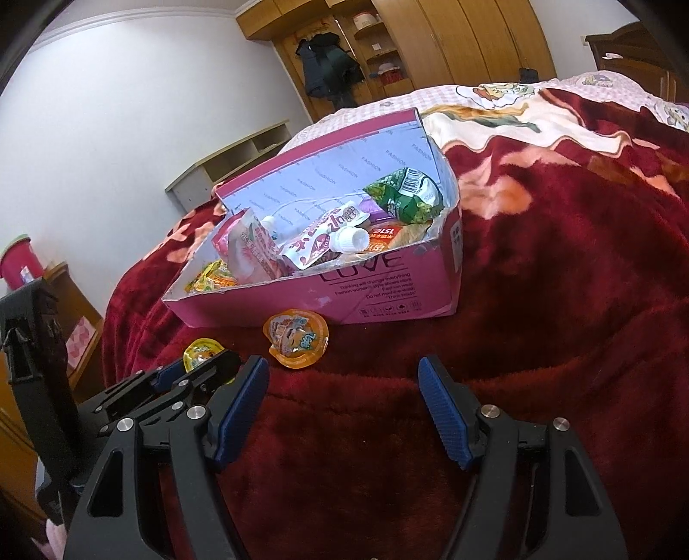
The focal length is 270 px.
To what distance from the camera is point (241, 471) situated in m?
0.11

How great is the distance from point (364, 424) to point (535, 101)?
764 millimetres

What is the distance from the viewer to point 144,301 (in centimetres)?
34.3

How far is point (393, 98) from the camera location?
2.721 feet

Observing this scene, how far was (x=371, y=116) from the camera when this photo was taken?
79.1 cm

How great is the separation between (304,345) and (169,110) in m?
2.15

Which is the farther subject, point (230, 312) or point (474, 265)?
point (230, 312)

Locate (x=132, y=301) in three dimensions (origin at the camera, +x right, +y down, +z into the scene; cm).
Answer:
(-35.4, 2.0, 33.7)

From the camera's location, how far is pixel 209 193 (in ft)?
4.37

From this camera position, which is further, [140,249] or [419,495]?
[140,249]

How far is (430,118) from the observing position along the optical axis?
0.47m

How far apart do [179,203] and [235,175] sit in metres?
0.42

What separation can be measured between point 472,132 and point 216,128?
211.2 cm

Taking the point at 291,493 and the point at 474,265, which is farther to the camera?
the point at 474,265

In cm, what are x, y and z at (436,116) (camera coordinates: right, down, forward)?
(19.6, -37.0, 45.5)

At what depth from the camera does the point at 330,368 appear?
0.467 ft

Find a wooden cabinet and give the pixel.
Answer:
(73, 319)

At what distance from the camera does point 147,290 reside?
357 mm
